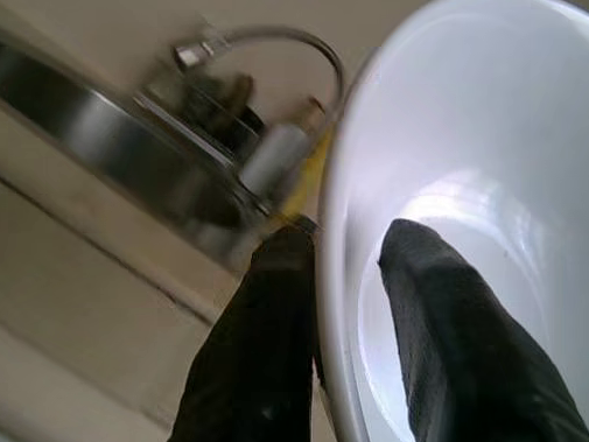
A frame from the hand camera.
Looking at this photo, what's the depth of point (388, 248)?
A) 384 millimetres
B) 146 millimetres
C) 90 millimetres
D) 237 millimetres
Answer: C
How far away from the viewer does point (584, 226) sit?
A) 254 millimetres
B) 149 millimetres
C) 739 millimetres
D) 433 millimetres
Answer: B
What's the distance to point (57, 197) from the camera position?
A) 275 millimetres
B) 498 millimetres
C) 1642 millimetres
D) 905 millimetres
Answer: A
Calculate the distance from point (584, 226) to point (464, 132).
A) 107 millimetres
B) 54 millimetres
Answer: B
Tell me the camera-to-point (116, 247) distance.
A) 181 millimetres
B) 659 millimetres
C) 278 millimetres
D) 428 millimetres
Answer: C
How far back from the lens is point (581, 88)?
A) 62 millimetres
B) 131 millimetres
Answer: B
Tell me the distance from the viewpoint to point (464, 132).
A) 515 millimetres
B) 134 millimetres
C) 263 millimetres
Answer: B
